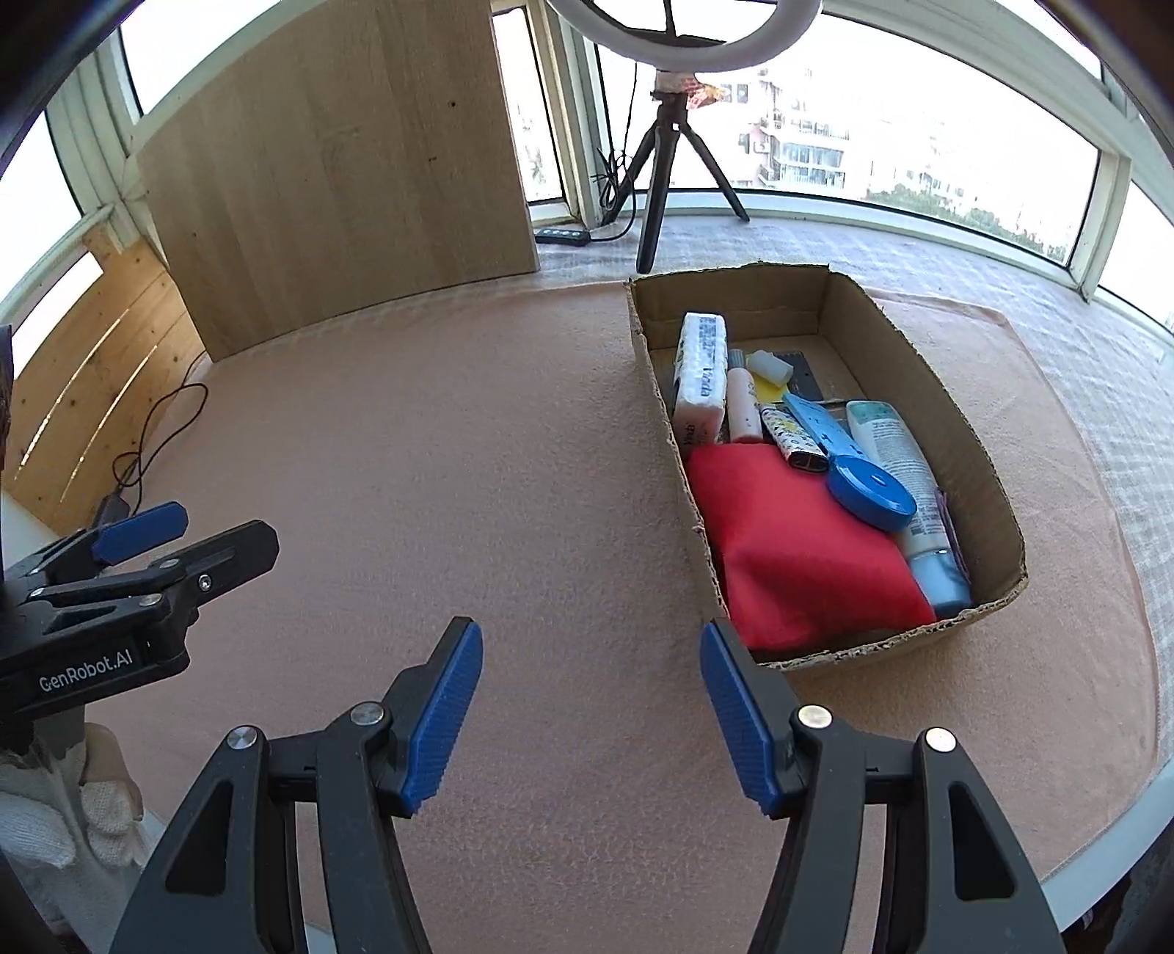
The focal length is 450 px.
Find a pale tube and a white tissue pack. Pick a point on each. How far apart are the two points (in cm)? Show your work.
Pale tube: pixel (902, 456), depth: about 21.3 cm
White tissue pack: pixel (700, 376), depth: about 22.8 cm
Offset in the image plane: about 12.6 cm
Depth offset = 22.8 - 21.3 = 1.5 cm
Distance = sqrt(offset in the image plane^2 + depth offset^2) = sqrt(12.6^2 + 1.5^2) = 12.7 cm
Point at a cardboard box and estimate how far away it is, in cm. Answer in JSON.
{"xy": [954, 432], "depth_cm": 19.5}
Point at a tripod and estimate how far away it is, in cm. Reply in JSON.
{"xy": [665, 139], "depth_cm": 32.7}
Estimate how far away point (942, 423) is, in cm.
20.4
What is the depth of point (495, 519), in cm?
27.3
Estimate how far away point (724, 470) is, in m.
0.21
